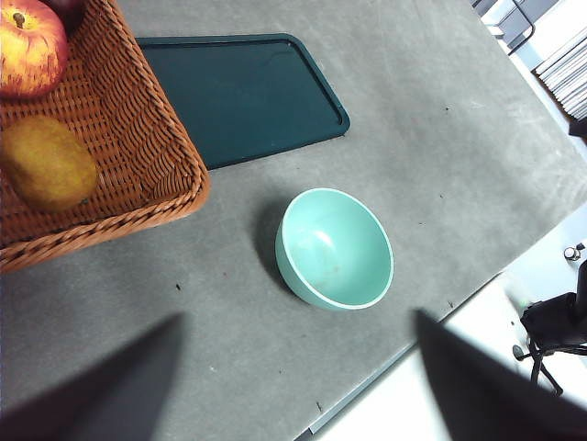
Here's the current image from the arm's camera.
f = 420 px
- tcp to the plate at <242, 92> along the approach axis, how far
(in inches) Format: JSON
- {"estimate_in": 15.6}
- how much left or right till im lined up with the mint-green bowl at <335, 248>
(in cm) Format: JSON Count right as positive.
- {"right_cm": 3.6}
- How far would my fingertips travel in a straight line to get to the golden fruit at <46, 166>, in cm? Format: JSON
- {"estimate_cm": 24.6}
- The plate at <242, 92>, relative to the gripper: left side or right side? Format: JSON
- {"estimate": "left"}
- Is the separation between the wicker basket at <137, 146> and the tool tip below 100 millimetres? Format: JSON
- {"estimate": false}
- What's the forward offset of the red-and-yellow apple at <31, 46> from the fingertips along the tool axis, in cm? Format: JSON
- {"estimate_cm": 21.9}
